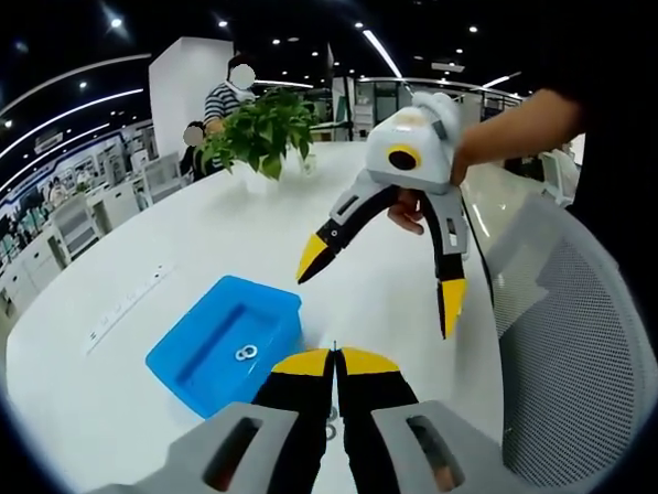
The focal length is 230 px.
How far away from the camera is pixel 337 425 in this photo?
0.172 meters

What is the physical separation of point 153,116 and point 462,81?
6.778 m

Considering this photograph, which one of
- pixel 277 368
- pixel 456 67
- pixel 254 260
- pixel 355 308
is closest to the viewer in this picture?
pixel 277 368

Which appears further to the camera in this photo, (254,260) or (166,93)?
(166,93)

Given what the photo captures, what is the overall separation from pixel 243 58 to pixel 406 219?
1.608 meters

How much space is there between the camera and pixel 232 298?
0.297m

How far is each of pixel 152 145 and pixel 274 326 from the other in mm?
5215

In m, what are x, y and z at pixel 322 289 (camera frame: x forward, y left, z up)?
(0.340, 0.010, -0.063)

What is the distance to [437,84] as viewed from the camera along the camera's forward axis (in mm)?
4511

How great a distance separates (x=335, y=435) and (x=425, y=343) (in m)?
0.147

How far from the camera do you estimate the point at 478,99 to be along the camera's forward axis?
165.08 inches

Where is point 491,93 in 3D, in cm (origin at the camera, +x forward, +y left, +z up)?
(391.3, -416.7, 396.0)

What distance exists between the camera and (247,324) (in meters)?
0.283

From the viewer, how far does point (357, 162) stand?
103.3cm

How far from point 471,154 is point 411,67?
20.083 feet

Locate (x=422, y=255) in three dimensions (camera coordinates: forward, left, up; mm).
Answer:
(390, -166, -15)

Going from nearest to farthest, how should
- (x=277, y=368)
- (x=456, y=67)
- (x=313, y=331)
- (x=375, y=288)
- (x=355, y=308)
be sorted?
(x=277, y=368) → (x=313, y=331) → (x=355, y=308) → (x=375, y=288) → (x=456, y=67)

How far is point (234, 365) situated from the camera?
9.04 inches

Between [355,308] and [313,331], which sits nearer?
[313,331]

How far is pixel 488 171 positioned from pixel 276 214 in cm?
516.3

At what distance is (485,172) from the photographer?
3.853 m

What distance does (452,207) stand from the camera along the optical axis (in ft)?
0.609

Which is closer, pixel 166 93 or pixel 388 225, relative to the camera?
pixel 388 225
